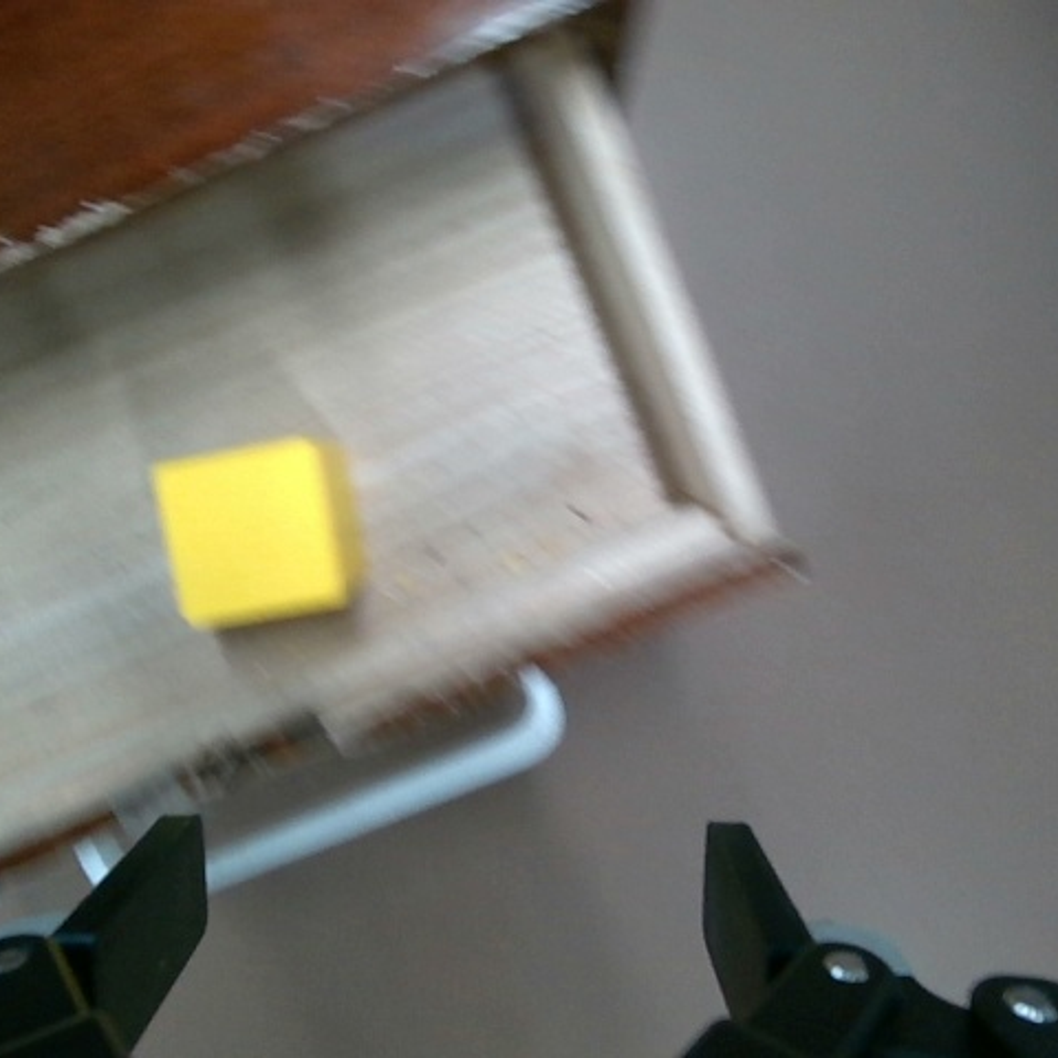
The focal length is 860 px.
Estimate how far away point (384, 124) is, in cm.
28.7
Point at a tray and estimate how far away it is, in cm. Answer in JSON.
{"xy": [470, 331], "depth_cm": 29.4}
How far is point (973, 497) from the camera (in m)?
0.420
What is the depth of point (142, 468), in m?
0.297
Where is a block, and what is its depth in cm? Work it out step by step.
Pixel: (258, 532)
Endpoints: (168, 552), (358, 515)
Size in pixels = √((358 − 168)² + (552 − 515)²) = 194 px
True size ≈ 6.0 cm
Distance = focal length × true size / size in pixels = 860 × 6.0 / 194 = 26.6 cm
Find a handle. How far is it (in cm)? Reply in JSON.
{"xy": [402, 783], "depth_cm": 27.8}
